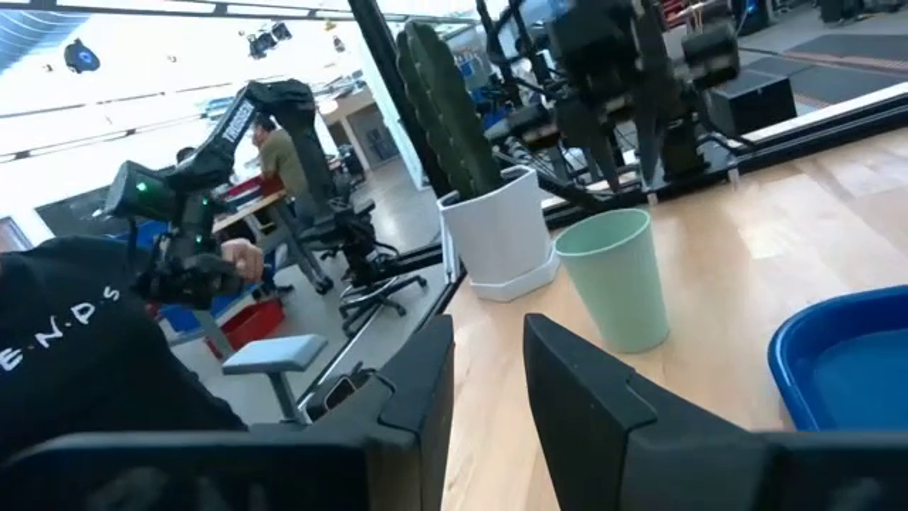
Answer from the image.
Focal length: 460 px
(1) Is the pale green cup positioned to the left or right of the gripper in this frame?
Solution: Right.
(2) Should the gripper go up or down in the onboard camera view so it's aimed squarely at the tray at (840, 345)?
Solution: Down.
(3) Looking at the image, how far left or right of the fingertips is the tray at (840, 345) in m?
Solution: 0.249 metres to the right.
